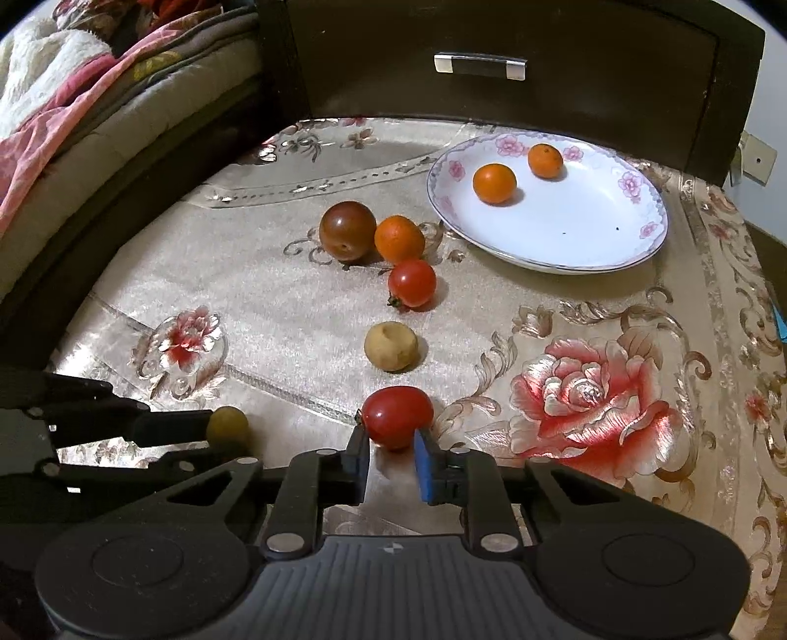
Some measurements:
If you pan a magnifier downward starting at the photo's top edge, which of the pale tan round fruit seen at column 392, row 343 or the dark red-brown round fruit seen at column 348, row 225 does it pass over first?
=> the dark red-brown round fruit
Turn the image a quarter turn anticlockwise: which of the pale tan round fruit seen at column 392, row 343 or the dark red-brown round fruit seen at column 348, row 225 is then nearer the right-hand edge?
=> the pale tan round fruit
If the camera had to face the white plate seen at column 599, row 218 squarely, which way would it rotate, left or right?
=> right
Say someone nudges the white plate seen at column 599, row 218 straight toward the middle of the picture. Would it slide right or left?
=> left
